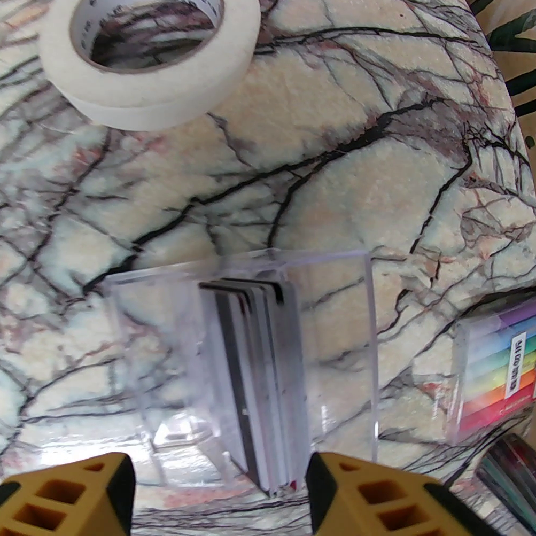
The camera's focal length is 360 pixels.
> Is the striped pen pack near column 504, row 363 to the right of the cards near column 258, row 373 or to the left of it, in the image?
Right
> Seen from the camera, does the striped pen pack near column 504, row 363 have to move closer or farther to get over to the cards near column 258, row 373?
Closer
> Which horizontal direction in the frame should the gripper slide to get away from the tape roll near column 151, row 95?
Right
